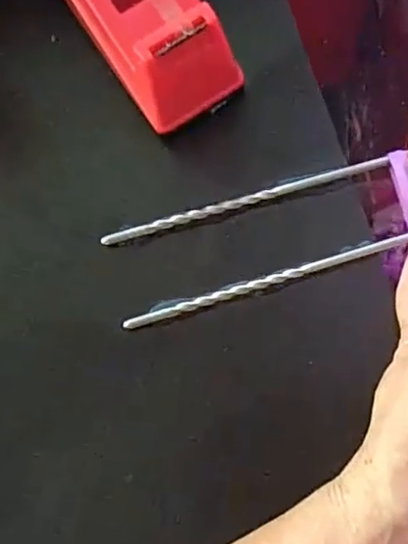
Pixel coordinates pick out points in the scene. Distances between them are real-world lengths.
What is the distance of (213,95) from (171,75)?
0.034 metres

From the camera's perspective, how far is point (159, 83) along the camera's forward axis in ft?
0.985

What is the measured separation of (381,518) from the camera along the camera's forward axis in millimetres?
233

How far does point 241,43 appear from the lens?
1.817 feet

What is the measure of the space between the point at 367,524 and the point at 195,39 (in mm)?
239

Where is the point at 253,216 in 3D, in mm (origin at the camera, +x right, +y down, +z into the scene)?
(56, -62, 641)

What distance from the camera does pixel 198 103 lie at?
0.326m

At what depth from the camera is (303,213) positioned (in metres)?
0.647

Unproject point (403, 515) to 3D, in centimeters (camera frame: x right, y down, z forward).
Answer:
(8.2, 10.0, 23.1)

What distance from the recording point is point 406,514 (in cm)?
23.1

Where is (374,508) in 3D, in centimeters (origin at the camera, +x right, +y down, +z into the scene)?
(7.1, 9.8, 23.5)

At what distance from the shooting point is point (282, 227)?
0.646 meters

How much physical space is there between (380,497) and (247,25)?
1.465 ft

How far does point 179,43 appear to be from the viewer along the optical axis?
28.5cm

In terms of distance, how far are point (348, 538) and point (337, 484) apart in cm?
2.3

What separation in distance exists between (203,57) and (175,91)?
0.077 feet

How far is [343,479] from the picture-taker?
25.0 centimetres

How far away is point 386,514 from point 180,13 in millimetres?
249
